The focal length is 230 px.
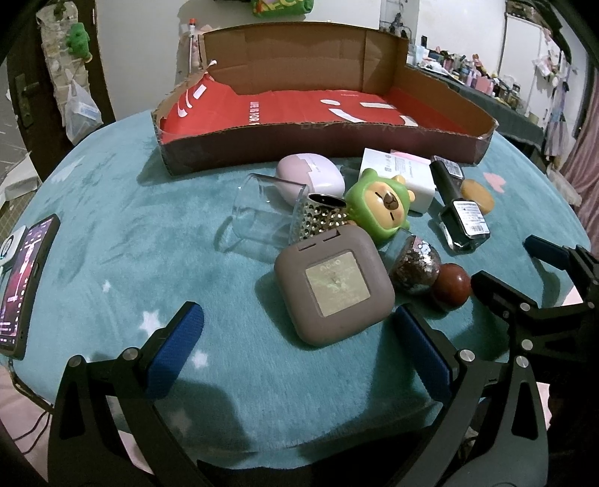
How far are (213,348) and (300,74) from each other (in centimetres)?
42.4

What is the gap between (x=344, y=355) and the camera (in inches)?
3.81

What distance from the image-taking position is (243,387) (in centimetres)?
8.6

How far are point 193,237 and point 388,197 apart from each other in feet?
0.401

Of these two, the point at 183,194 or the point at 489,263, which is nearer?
the point at 489,263

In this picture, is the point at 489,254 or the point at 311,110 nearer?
the point at 489,254

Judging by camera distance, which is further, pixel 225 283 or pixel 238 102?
pixel 238 102

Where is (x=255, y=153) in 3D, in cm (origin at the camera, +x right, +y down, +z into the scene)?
(-3.5, -7.3, 18.5)

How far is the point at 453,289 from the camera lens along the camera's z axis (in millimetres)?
97

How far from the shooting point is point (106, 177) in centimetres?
19.9

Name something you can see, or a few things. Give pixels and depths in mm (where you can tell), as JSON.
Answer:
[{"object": "dark red ball", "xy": [450, 287], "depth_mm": 97}, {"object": "studded ring", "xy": [321, 217]}, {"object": "lilac case", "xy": [310, 174], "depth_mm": 148}, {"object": "glitter bottle", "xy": [415, 265], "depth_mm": 103}, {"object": "taupe square case", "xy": [333, 287], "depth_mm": 96}, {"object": "green bear toy", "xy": [377, 209], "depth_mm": 121}]

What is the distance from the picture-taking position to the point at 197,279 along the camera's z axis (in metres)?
0.121

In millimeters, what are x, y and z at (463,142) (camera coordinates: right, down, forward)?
(177, -103, 184)

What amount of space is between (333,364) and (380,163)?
5.48 inches

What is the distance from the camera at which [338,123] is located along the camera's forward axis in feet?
0.532

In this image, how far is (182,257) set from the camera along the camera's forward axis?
0.427 ft

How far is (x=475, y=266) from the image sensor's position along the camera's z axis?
0.417 ft

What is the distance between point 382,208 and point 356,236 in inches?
1.24
